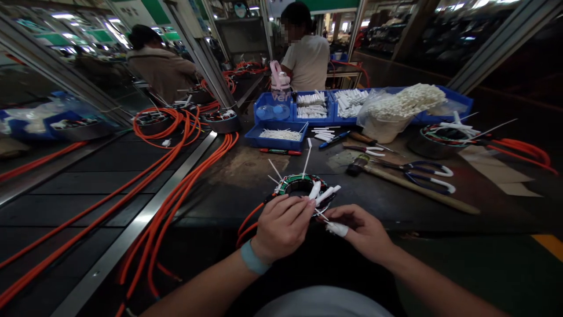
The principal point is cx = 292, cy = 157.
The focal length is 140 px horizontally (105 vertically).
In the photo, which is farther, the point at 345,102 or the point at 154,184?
the point at 345,102

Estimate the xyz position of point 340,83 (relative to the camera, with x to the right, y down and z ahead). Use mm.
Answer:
(674, -1370, 1920)

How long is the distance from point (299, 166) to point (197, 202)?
0.300 meters

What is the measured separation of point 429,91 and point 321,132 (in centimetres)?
31.1

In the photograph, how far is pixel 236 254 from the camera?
0.706ft

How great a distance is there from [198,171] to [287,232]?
323mm

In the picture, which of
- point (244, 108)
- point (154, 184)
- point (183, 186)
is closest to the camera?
point (183, 186)

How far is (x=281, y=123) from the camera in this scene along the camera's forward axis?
1.802 ft

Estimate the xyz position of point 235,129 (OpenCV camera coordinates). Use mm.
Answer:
(-243, -156, 588)

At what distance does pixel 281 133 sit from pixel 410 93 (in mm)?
395

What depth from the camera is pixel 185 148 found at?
53.7 centimetres

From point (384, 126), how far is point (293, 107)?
32.9 cm

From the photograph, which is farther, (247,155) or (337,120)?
(337,120)

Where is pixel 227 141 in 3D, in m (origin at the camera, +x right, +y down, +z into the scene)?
(-0.248, -0.079, 0.526)

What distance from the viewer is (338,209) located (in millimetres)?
228

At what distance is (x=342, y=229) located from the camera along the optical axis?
216 millimetres

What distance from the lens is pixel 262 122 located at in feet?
1.836

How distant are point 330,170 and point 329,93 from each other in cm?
46.5

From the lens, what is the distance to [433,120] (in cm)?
51.1

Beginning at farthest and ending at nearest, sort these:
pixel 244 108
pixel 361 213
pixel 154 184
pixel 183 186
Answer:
pixel 244 108, pixel 154 184, pixel 183 186, pixel 361 213

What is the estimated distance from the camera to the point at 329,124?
549 mm

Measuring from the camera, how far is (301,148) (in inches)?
19.48

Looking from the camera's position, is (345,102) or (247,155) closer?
(247,155)
